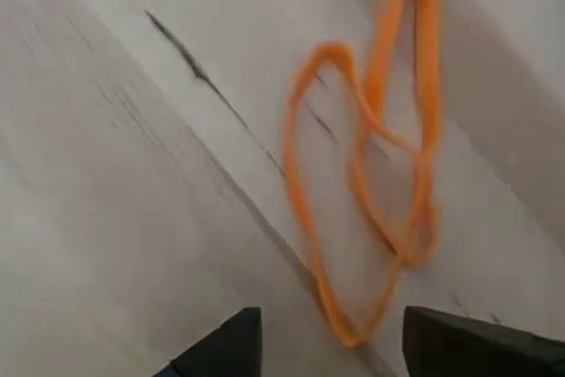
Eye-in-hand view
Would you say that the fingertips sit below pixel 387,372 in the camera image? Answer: no
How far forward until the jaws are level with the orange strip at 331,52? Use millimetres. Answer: 39
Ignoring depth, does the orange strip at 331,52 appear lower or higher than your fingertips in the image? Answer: higher
